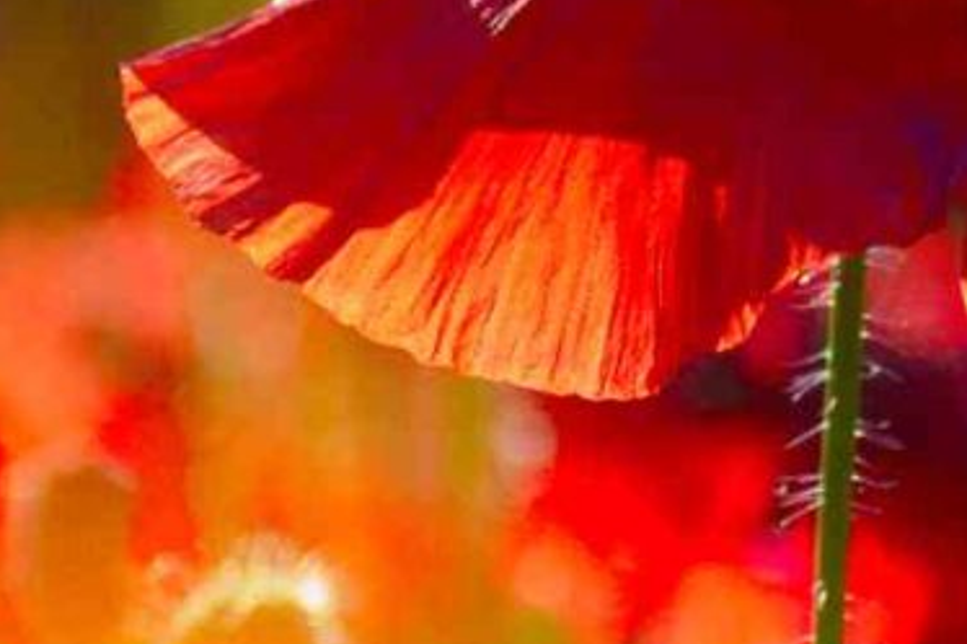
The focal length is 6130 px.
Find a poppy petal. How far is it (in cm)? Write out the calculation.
Pixel: (544, 159)
Edges: (140, 143), (957, 159)
Span in pixels = sqrt((957 - 140)^2 + (159 - 143)^2) = 817 px
True span ≈ 4.3 cm
Distance from the camera = focal length * true span / span in pixels = 6130 * 4.3 / 817 = 32.3 cm
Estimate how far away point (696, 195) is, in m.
0.325
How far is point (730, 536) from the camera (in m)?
0.485
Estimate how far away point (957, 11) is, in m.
0.344
